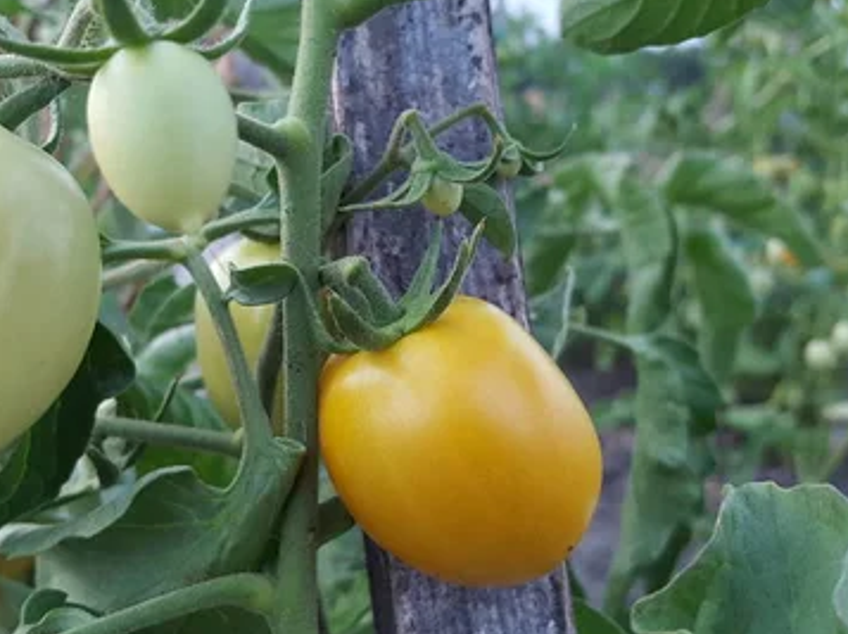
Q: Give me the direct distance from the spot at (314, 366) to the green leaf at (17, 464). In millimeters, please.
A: Approximately 63 mm
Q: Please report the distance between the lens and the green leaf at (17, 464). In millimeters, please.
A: Approximately 391 mm
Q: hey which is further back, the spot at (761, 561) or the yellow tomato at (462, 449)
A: The spot at (761, 561)
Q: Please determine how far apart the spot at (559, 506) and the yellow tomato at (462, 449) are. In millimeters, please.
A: Approximately 23 mm
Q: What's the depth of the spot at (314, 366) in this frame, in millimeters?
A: Approximately 377 mm
